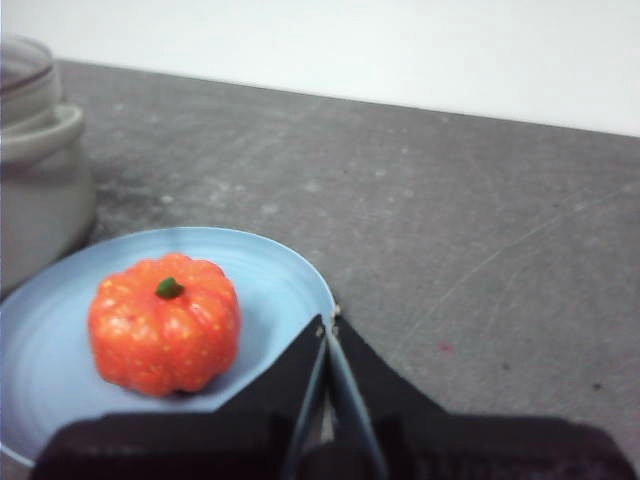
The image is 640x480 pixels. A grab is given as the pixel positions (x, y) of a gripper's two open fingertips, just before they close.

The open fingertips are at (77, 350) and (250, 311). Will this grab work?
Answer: Yes

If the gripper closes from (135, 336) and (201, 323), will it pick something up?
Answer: No

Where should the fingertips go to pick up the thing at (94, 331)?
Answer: [[78, 343], [247, 303]]

